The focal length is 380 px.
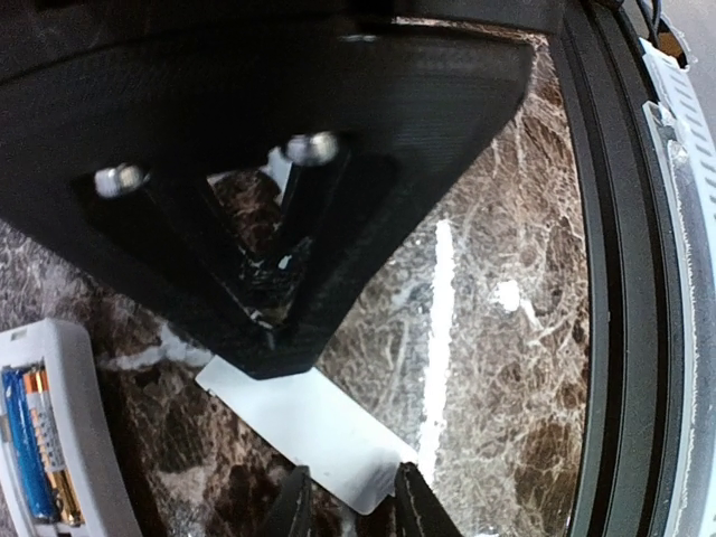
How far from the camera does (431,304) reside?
0.367 ft

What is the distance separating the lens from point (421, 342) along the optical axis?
10.9 cm

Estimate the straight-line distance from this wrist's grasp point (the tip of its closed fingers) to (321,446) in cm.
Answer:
1.2

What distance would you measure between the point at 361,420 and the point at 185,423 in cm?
5.0

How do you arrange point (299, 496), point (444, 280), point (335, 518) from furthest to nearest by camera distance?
point (444, 280), point (335, 518), point (299, 496)

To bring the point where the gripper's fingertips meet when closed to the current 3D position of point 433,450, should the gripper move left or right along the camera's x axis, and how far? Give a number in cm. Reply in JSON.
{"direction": "right", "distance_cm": 2.2}

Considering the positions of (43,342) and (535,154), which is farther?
(535,154)

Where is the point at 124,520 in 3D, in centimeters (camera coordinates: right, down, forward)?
(-6.1, 6.9, 7.7)

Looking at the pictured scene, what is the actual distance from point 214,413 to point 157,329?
0.097 feet

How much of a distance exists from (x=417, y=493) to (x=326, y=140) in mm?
71

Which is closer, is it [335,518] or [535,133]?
[335,518]

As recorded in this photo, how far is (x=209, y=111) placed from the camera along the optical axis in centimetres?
2.9

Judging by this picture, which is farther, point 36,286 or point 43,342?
point 36,286

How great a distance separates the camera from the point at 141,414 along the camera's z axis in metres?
0.095

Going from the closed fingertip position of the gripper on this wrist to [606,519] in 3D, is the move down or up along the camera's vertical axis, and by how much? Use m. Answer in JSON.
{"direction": "down", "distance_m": 0.038}

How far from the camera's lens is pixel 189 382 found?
99 millimetres

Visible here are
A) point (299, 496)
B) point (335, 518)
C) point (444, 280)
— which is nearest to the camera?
point (299, 496)

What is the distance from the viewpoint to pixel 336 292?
63mm

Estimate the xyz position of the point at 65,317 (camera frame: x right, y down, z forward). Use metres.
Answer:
(-0.090, 0.015, 0.099)

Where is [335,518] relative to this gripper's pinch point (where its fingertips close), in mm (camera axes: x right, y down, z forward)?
(-6, 16, 1)

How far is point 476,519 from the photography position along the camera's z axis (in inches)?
3.79

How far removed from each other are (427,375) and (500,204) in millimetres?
63

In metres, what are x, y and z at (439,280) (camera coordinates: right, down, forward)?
(0.027, 0.003, 0.114)

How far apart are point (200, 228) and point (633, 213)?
0.531 ft

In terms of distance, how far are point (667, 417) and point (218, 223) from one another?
0.577 feet

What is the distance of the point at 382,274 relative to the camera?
113mm

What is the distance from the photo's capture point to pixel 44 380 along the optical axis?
76 millimetres
